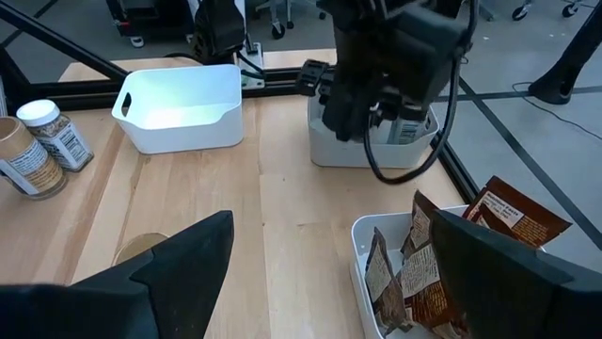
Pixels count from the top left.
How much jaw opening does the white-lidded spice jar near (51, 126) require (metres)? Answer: It's about 0.049 metres across.
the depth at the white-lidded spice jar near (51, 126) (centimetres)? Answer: Maybe 42.2 centimetres.
